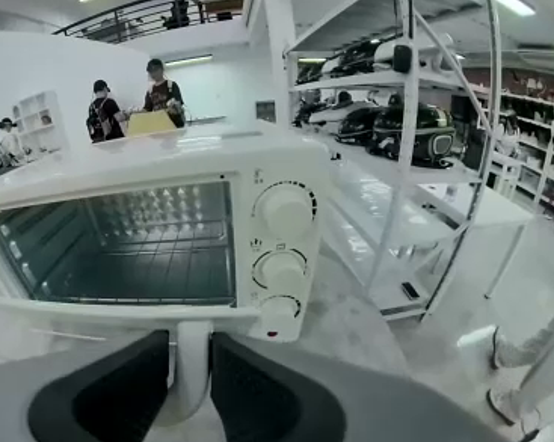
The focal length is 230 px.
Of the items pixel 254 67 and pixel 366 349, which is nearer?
pixel 366 349

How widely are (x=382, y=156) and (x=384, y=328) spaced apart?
3.577ft

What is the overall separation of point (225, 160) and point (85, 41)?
14.164 ft

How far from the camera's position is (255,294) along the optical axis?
0.234 m

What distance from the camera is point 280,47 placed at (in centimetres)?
220.6

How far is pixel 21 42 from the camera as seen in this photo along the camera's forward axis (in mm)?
1568

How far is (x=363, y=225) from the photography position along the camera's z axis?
1.404 m

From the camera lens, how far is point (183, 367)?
3.48 inches

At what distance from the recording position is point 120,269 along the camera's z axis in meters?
0.371

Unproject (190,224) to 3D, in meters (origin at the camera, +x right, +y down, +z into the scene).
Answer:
(-0.171, 0.006, 0.439)

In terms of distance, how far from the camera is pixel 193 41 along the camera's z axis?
3528 mm

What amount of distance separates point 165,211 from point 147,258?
0.107 m

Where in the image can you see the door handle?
[64,308]

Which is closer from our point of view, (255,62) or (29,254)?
(29,254)

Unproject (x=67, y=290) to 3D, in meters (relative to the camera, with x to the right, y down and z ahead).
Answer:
(-0.359, 0.130, 0.279)

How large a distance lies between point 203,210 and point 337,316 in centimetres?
30.3

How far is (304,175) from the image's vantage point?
0.592 ft

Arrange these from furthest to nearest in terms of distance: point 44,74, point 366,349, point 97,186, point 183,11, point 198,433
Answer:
point 183,11 > point 44,74 > point 366,349 > point 198,433 > point 97,186
